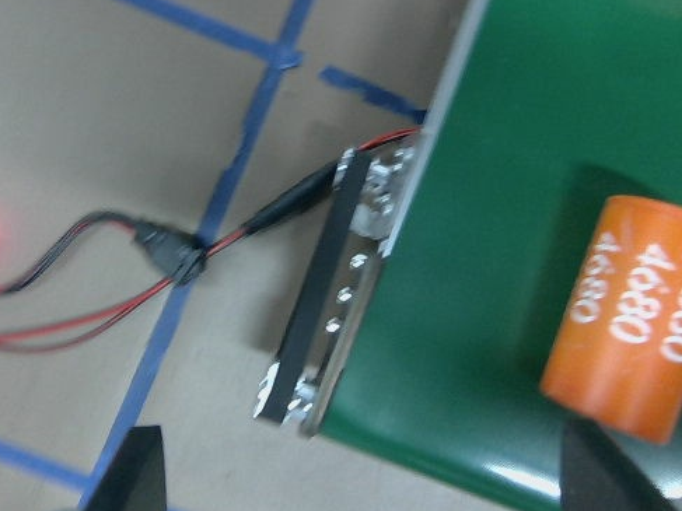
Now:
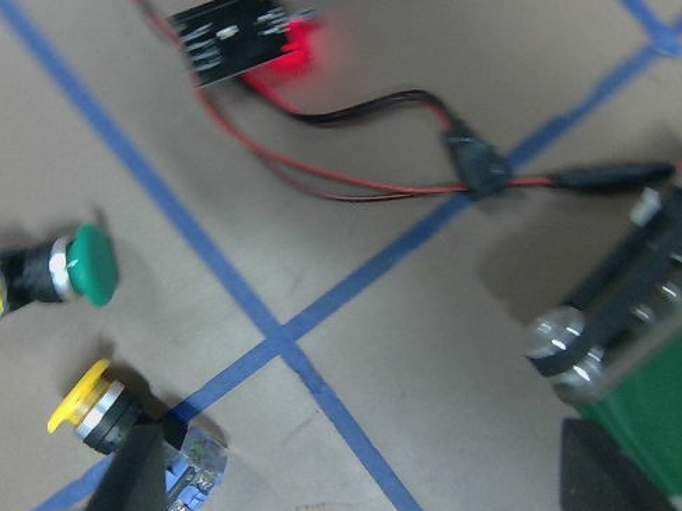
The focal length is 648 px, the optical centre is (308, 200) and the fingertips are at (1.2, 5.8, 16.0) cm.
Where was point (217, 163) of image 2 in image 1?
out of view
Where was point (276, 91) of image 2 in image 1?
out of view
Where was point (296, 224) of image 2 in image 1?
[54, 381]
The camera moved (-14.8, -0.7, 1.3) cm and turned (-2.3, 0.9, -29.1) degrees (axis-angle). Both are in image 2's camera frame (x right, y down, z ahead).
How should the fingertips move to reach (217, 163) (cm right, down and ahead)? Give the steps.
Same point in image 1: out of view, so can't triangulate
Depth ≈ 30.0 cm
Right of the camera = (x − centre x) × depth / focal length = (217 − 308) × 30.0 / 648 = -4.2 cm
Down from the camera = (y − centre y) × depth / focal length = (163 − 200) × 30.0 / 648 = -1.7 cm
From the fingertips = (right, down, depth) − fingertips = (-4.2, -1.7, 30.0) − (1.2, 5.8, 16.0) = (-5.4, -7.5, 14.0) cm
Between the fingers? no
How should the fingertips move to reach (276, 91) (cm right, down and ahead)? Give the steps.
Same point in image 1: out of view, so can't triangulate
Depth ≈ 30.2 cm
Right of the camera = (x − centre x) × depth / focal length = (276 − 308) × 30.2 / 648 = -1.5 cm
Down from the camera = (y − centre y) × depth / focal length = (91 − 200) × 30.2 / 648 = -5.1 cm
From the fingertips = (right, down, depth) − fingertips = (-1.5, -5.1, 30.2) − (1.2, 5.8, 16.0) = (-2.7, -10.9, 14.2) cm
Between the fingers? no
